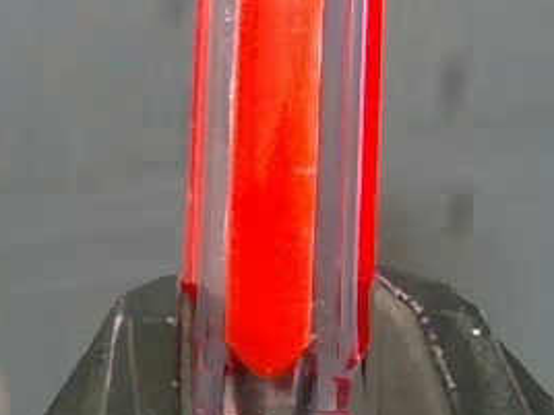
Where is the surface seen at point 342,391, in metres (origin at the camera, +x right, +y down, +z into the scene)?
(0.008, 0.022, 0.096)

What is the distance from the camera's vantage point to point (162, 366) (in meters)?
0.077

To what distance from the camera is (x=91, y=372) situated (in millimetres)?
78

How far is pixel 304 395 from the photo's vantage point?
0.095m

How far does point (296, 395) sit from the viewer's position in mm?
95

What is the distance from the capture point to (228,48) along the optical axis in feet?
0.321

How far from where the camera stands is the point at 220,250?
0.315 ft

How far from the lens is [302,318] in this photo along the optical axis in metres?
0.094

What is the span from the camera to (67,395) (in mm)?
75

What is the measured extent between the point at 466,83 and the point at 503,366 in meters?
0.097

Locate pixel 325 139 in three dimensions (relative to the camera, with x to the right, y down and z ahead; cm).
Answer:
(0.5, -0.8, 9.6)

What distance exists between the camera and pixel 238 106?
0.316ft

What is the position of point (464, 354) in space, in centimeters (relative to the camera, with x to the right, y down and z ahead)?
(1.8, 1.4, 8.0)

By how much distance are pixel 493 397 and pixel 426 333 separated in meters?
0.011
